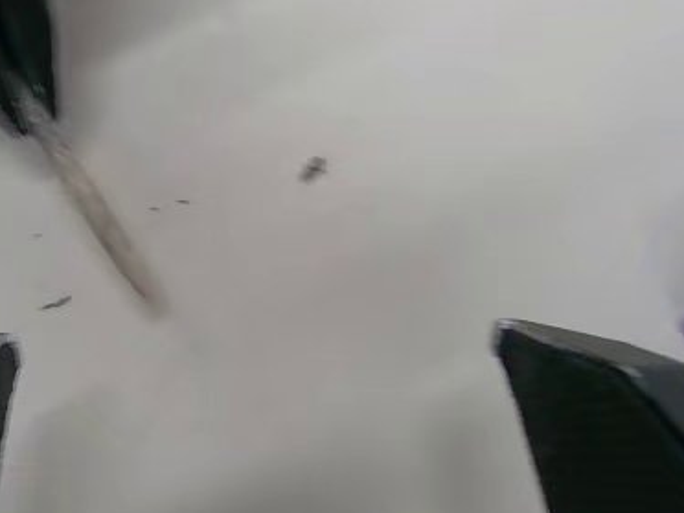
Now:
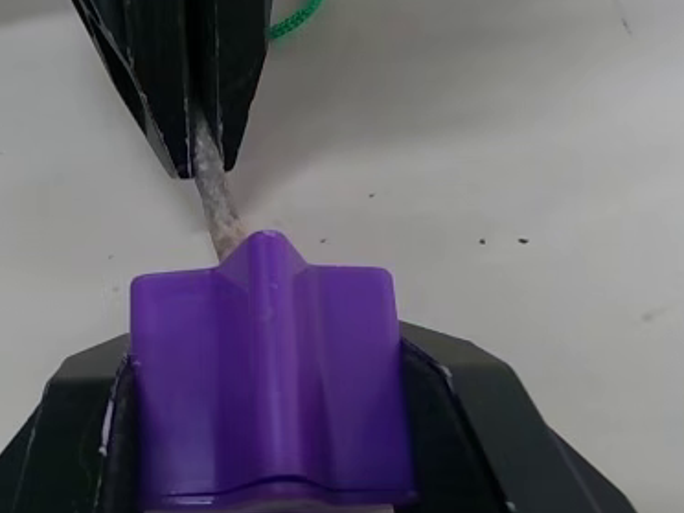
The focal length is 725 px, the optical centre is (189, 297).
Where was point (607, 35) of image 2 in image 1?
[234, 47]
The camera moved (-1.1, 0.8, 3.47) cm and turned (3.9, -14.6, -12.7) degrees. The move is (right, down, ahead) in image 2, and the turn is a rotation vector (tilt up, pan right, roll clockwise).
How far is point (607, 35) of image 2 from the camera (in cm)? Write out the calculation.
In image 1: (234, 47)
Lens distortion: too large to triangulate
Depth by eye ≈ 12.8 cm
